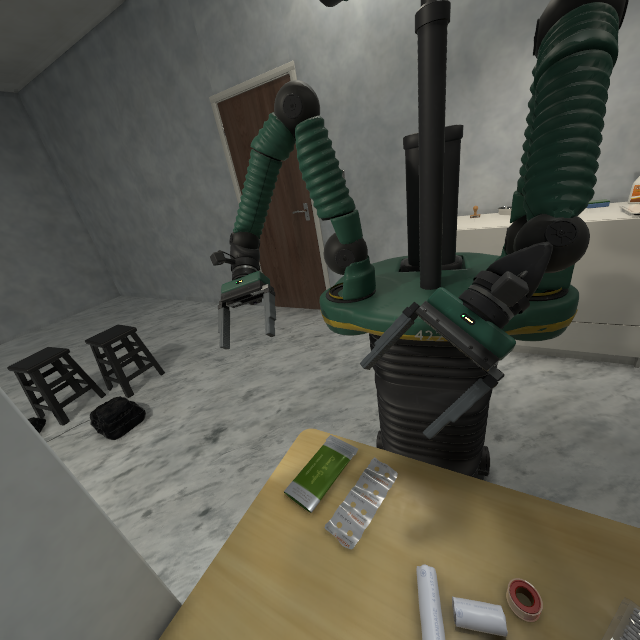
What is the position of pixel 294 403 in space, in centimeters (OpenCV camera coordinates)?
(-16.6, 54.2, 188.4)

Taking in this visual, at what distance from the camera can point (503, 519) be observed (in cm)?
45.9

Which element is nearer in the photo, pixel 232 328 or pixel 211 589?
pixel 211 589

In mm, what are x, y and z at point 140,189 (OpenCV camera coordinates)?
(-2203, -1602, 3563)

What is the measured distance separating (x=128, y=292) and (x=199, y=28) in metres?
3.908

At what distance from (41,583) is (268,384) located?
183.7cm

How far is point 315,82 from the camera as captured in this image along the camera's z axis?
2.130m

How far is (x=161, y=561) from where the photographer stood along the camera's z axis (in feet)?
3.877

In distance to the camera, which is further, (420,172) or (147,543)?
(147,543)

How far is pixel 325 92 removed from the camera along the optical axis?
213.0 centimetres

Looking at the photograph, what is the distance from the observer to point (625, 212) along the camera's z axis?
1.483 metres

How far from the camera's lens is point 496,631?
344 mm

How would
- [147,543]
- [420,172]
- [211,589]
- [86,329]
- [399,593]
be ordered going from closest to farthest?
[399,593]
[211,589]
[420,172]
[147,543]
[86,329]

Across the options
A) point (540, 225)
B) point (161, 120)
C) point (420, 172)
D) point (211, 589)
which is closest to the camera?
point (540, 225)

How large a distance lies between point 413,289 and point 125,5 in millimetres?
3775

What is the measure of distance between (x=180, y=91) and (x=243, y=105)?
0.739 m

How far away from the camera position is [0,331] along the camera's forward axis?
12.640ft

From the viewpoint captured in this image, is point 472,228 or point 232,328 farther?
point 232,328

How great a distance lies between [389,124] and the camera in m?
2.036

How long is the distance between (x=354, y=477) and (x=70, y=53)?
15.926 ft

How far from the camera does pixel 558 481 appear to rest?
1.197 meters

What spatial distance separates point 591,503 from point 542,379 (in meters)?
0.746

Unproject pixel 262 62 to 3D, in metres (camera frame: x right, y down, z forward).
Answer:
(-0.443, -1.983, 2.236)
